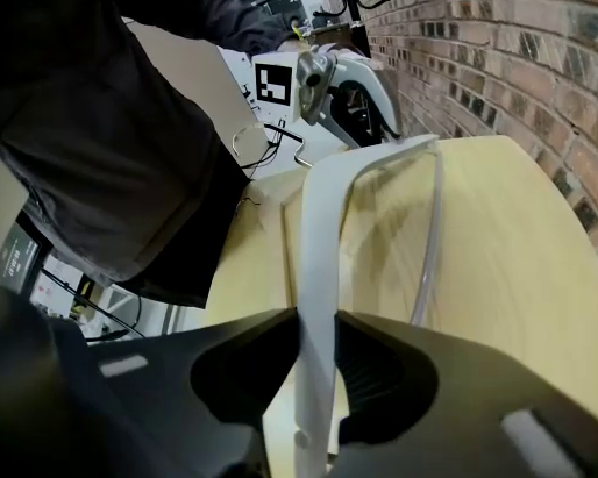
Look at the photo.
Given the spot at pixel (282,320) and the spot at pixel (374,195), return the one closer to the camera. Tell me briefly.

The nearer one is the spot at pixel (282,320).

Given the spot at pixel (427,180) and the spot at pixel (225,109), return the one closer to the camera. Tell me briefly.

The nearer one is the spot at pixel (427,180).

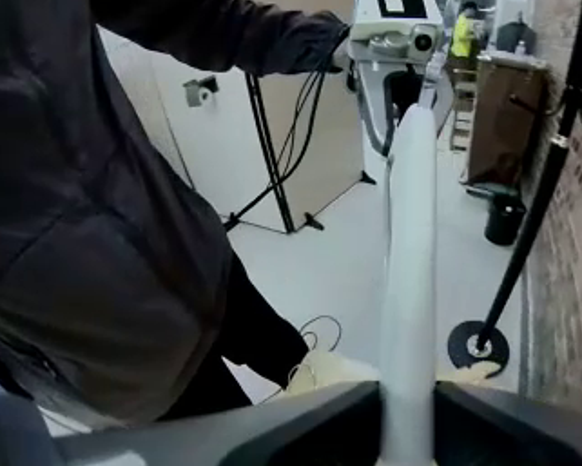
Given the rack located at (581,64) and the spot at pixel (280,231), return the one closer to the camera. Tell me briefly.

The nearer one is the rack located at (581,64).

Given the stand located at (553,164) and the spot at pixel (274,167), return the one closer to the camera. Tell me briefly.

The nearer one is the stand located at (553,164).

